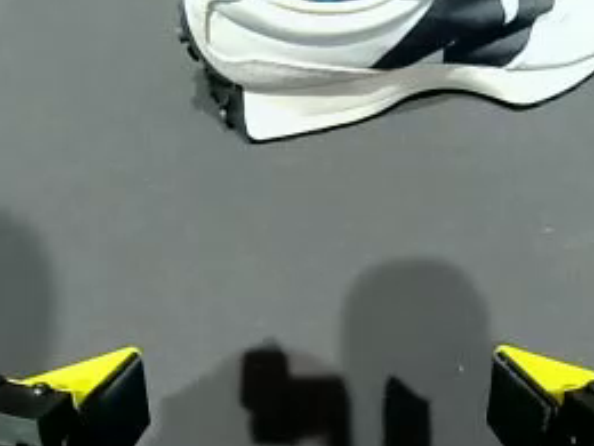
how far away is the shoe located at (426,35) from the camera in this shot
20.0 centimetres from the camera.
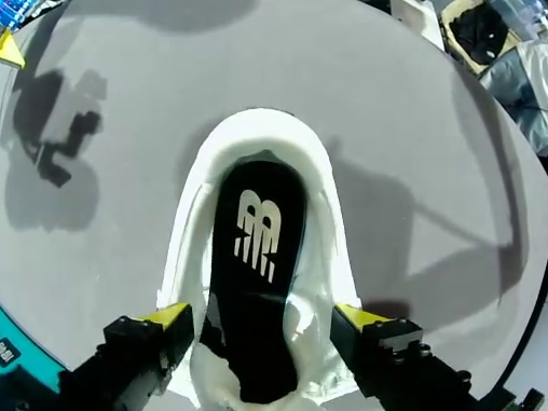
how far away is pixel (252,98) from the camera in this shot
18.7 centimetres from the camera.
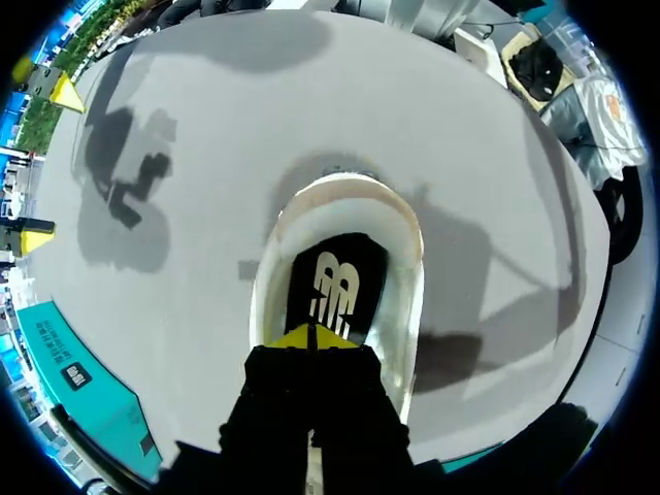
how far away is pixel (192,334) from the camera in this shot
17.9 centimetres from the camera.
